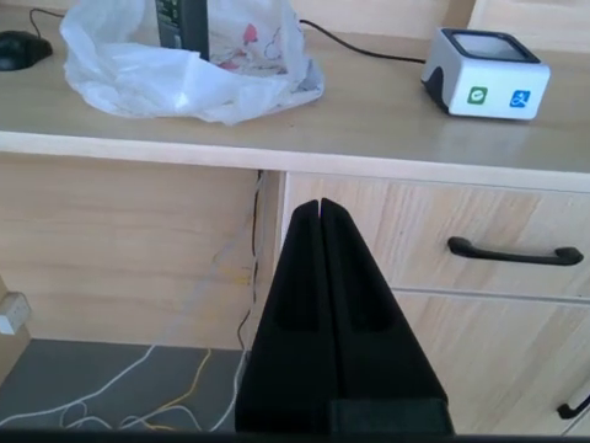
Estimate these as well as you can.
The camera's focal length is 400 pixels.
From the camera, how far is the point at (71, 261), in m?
~1.053 m.

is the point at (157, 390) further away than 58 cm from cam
Yes.

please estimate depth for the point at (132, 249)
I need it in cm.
~102.8 cm.

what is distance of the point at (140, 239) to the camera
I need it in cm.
~101.0 cm.

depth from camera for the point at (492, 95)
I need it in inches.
~15.2 in.

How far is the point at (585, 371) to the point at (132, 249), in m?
~0.957 m.

